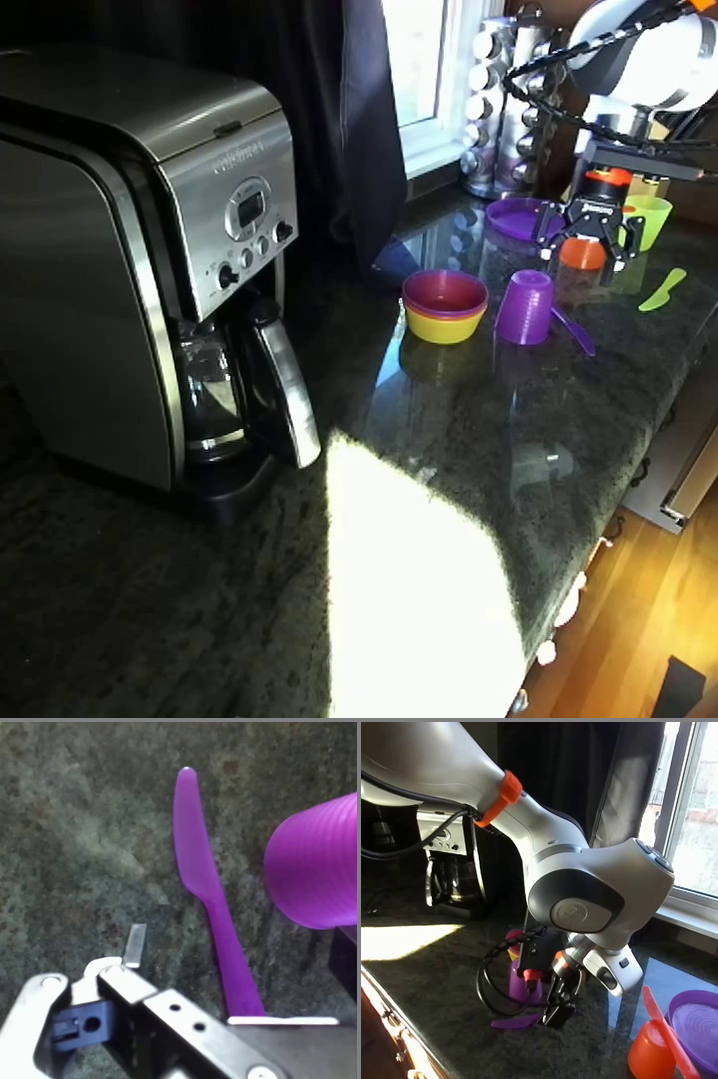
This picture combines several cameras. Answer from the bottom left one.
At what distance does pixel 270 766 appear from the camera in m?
0.23

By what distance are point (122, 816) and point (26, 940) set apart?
0.292 ft

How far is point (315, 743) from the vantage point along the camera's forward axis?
0.24m

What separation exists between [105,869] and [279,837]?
0.337 feet

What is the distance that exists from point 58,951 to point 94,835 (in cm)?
6.9

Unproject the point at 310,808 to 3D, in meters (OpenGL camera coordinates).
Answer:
(0.075, 0.053, -0.210)

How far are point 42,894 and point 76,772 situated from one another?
73mm

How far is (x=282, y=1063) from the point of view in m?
0.08

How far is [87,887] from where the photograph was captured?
0.680 feet

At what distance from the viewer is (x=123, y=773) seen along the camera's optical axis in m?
0.21

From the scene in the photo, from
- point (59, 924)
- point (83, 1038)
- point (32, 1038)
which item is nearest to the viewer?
point (32, 1038)

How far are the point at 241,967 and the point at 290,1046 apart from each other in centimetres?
12.9

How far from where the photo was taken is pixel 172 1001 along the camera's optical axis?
0.310 feet

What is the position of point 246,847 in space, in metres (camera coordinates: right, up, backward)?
(0.042, 0.032, -0.224)

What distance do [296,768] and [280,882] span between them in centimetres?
7.9

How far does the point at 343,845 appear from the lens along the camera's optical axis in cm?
16.1

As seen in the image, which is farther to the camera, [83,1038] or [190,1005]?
[83,1038]

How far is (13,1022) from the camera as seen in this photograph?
0.09 meters

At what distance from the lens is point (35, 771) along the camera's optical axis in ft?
0.68

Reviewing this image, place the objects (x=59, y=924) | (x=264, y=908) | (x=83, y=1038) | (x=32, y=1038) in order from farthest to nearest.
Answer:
(x=264, y=908), (x=59, y=924), (x=83, y=1038), (x=32, y=1038)

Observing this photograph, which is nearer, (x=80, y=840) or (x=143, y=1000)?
(x=143, y=1000)

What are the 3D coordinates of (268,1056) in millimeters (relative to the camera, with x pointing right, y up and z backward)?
(20, -35, -82)
